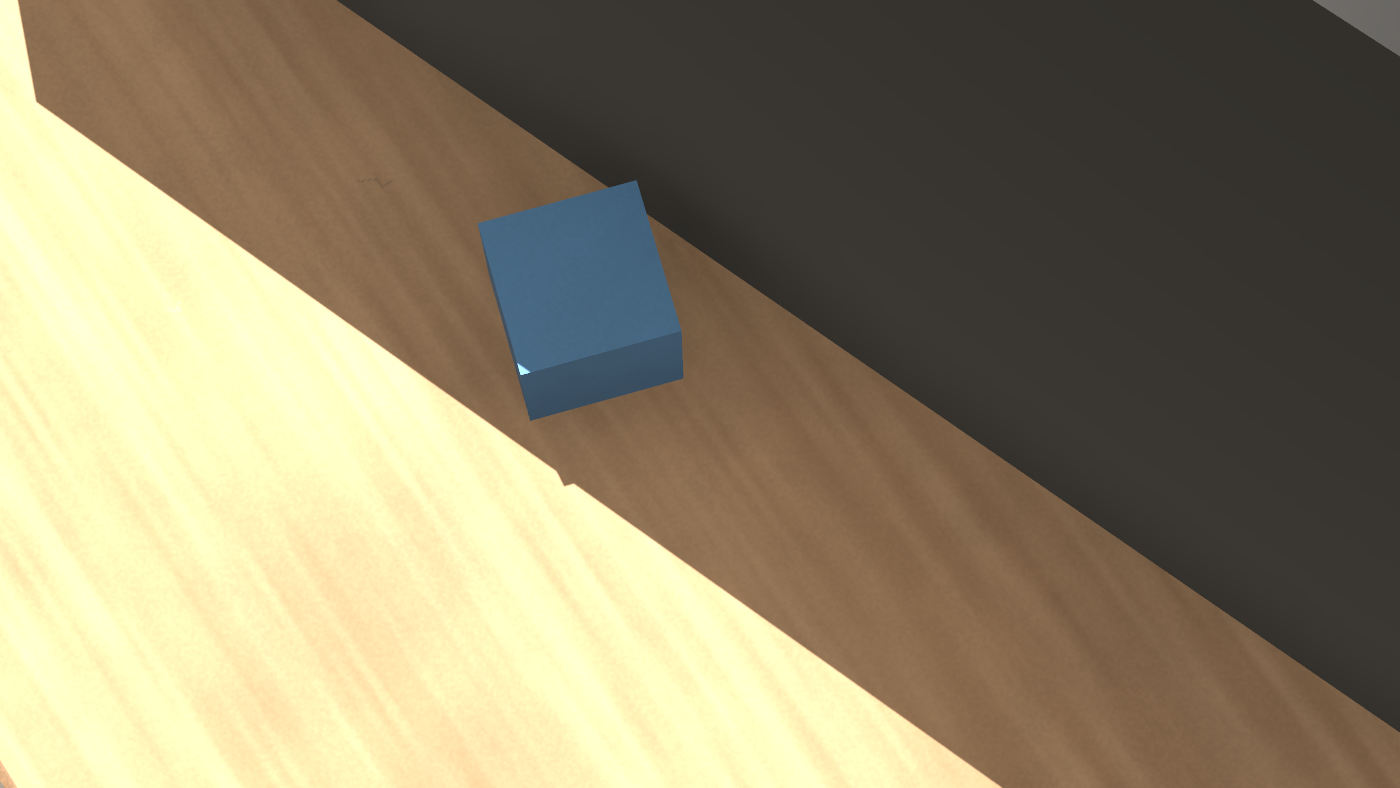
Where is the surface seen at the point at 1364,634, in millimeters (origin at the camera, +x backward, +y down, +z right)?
(-501, 38, 105)

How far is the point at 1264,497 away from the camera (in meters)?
0.476

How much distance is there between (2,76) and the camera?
568 millimetres

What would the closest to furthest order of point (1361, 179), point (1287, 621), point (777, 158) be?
point (1361, 179) → point (777, 158) → point (1287, 621)

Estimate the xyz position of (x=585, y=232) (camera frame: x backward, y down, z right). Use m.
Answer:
(-0.530, -0.027, -0.019)

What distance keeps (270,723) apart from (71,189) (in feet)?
0.338

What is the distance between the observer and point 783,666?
0.537 metres

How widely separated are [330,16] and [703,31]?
0.129 meters

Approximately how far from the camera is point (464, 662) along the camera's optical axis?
53.8cm

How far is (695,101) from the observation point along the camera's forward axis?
49.1cm

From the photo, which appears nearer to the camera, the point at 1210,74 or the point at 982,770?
the point at 1210,74

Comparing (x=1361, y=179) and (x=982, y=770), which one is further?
(x=982, y=770)

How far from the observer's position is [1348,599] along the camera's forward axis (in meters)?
0.492

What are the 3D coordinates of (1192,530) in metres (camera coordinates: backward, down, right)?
(-0.513, 0.022, 0.079)

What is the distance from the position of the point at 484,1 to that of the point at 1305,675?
177 mm

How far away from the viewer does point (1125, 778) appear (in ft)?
1.744

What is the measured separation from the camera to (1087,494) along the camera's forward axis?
533 millimetres

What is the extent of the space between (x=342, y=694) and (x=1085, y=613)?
4.97 inches

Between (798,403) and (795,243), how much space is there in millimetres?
41

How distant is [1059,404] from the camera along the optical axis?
50.2 cm

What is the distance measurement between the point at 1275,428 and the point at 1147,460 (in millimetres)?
50

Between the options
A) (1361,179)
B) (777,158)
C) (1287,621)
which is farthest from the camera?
(1287,621)
